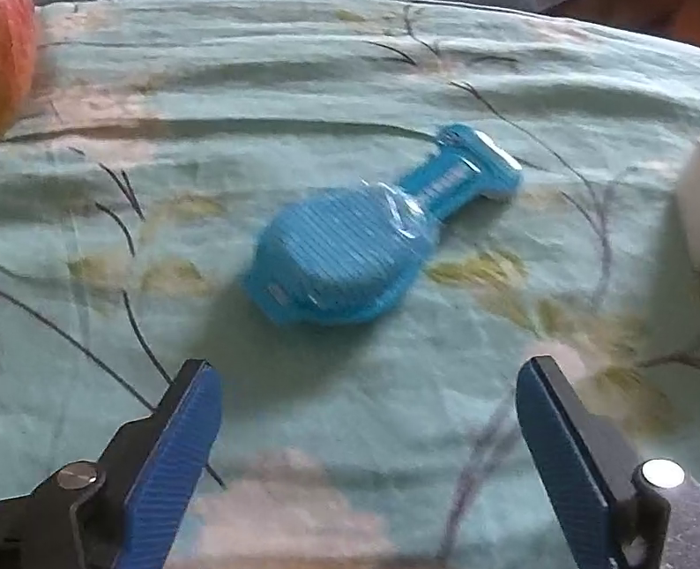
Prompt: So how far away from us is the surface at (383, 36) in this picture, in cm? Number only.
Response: 24

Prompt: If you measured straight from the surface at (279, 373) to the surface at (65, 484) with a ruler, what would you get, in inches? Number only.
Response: 3

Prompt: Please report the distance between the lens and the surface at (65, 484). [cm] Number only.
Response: 7

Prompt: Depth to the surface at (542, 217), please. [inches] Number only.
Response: 7

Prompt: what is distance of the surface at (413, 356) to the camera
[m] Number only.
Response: 0.15

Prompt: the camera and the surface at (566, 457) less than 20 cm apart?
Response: Yes

